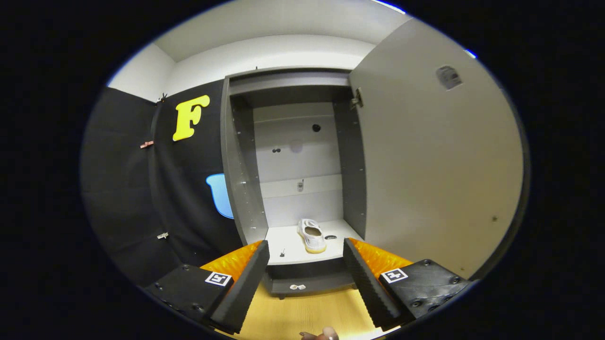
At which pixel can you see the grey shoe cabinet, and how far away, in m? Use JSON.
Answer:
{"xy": [241, 179], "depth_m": 0.414}

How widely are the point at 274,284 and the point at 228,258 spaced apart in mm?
532

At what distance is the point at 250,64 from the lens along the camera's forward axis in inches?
26.17

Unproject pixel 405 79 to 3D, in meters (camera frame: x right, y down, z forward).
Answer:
(0.173, -0.193, 0.173)

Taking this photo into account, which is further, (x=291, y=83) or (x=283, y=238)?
(x=283, y=238)

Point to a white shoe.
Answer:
[312, 235]

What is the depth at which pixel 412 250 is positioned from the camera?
21.6 cm

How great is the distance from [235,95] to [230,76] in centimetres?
7.3

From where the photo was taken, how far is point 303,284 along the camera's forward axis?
44.4 cm

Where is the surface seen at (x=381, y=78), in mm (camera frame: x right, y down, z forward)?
(160, -238, 234)

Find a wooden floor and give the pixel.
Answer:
(302,311)

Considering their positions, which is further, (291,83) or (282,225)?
(282,225)

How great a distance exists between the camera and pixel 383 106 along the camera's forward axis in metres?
0.269

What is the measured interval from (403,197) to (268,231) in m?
0.551

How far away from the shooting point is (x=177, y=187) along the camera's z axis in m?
0.647

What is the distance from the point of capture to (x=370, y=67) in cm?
24.8

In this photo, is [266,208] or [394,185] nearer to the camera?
[394,185]

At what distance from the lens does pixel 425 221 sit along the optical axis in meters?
0.196

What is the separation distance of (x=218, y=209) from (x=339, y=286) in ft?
2.283

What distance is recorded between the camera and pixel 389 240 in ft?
0.983
